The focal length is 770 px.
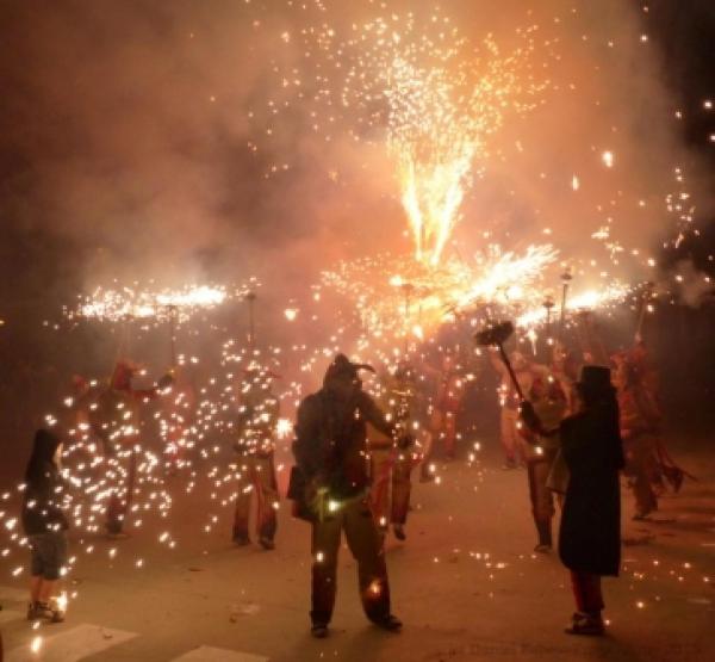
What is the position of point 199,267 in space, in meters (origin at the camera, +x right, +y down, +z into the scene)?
(-2.52, -1.01, 12.30)

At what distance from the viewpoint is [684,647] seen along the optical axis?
13.5 feet

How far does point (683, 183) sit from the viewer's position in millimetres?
11711

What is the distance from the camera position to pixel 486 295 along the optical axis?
1255 cm

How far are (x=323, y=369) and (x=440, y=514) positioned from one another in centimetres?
583

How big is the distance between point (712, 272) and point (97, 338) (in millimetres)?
11694

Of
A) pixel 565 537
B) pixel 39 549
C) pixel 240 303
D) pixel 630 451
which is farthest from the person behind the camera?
pixel 240 303

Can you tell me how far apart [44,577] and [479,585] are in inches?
118

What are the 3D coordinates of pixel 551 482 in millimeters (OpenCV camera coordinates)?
(1212, 947, 4828)

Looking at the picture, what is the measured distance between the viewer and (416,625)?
4.68 m

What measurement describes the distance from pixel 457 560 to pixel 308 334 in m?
8.45

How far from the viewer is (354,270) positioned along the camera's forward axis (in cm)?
1445

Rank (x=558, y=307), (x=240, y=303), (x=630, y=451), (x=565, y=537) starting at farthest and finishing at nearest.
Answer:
(x=558, y=307) > (x=240, y=303) > (x=630, y=451) > (x=565, y=537)

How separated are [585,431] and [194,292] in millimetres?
9847

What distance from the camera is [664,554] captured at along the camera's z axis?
19.6ft

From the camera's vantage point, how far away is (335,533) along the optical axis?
4691 mm

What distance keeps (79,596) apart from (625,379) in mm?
5259

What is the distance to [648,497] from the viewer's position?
283 inches

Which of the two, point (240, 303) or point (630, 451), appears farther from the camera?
point (240, 303)

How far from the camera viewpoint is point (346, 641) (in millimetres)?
4488

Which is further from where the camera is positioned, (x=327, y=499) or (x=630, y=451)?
(x=630, y=451)

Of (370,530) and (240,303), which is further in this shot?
(240,303)

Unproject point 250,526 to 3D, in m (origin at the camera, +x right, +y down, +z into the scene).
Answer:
(-1.10, 2.02, 7.99)
